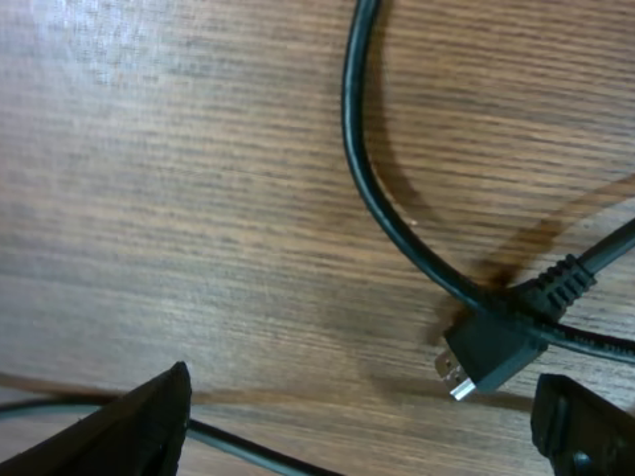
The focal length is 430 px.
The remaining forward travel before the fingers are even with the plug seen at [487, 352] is 2 cm.
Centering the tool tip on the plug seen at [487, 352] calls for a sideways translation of 3 cm right.
